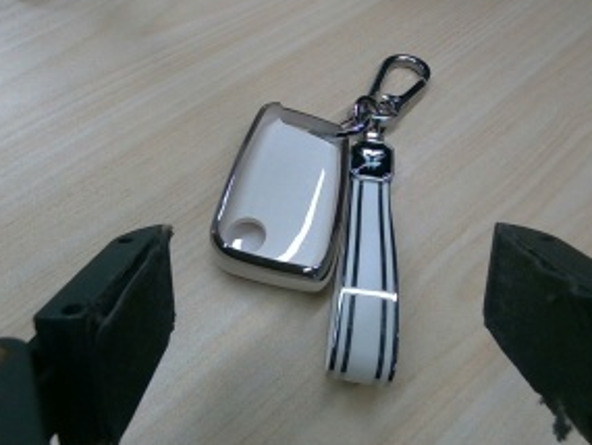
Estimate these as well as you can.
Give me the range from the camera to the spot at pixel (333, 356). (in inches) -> ~4.9 inches
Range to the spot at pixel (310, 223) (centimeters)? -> ~14.8 centimeters
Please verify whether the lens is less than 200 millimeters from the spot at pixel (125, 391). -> yes
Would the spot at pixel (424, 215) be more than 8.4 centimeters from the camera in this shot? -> yes
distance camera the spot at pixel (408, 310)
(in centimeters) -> ~14.6 centimeters
